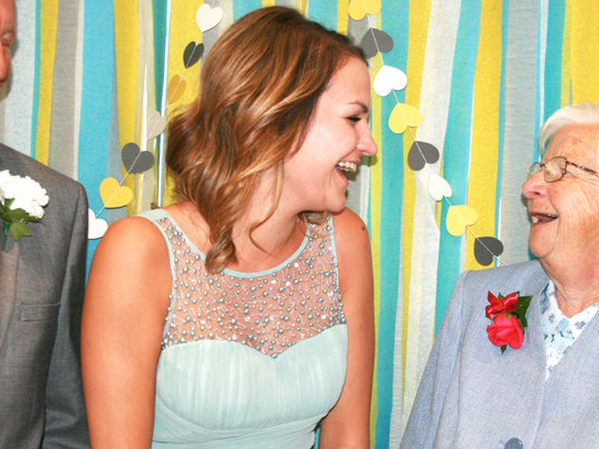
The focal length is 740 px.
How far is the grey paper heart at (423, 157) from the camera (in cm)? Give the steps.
Endpoints: (407, 155), (439, 155)
Actual span ≈ 9.8 cm
Span in pixels = 439 - 407 = 32 px
Depth = focal length × actual span / span in pixels = 740 × 9.8 / 32 = 226.6 cm
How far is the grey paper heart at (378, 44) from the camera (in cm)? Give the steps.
Endpoints: (359, 42), (393, 42)
Actual span ≈ 10.2 cm
Span in pixels = 393 - 359 = 34 px
Depth = focal length × actual span / span in pixels = 740 × 10.2 / 34 = 222.0 cm
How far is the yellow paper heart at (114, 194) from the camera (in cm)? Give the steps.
Endpoints: (99, 193), (133, 193)
Actual span ≈ 10.4 cm
Span in pixels = 133 - 99 = 34 px
Depth = focal length × actual span / span in pixels = 740 × 10.4 / 34 = 226.4 cm
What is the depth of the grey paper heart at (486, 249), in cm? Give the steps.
Endpoints: (473, 250), (503, 250)
Actual span ≈ 9.2 cm
Span in pixels = 503 - 473 = 30 px
Depth = focal length × actual span / span in pixels = 740 × 9.2 / 30 = 226.9 cm
